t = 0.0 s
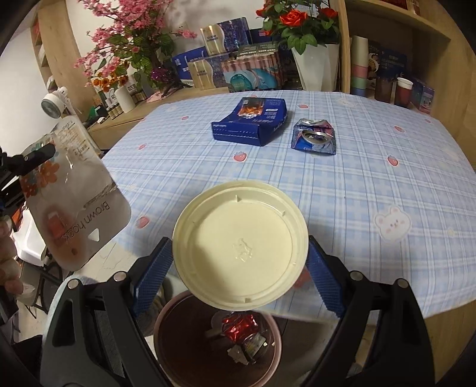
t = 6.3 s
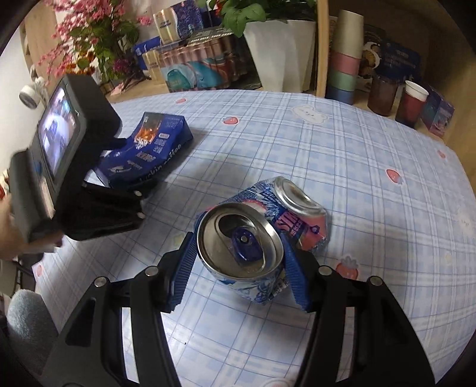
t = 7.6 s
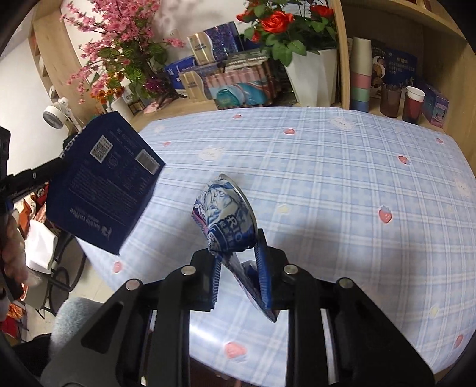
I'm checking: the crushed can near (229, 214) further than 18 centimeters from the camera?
No.

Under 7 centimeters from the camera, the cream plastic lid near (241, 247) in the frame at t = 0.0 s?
No.

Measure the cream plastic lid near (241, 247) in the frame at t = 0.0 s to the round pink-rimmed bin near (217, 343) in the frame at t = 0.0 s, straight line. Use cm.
51.0

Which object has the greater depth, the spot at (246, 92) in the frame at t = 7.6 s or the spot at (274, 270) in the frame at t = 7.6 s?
spot at (246, 92) in the frame at t = 7.6 s

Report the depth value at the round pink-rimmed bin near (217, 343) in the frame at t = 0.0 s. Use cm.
40.3

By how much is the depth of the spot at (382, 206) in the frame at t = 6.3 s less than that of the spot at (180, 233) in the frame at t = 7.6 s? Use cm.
12.5

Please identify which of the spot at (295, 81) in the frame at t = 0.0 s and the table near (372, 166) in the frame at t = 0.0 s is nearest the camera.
table near (372, 166) in the frame at t = 0.0 s

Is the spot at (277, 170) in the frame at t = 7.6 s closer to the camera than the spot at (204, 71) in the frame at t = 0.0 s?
Yes.

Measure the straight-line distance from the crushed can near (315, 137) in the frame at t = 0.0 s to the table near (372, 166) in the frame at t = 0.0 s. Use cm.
11.4

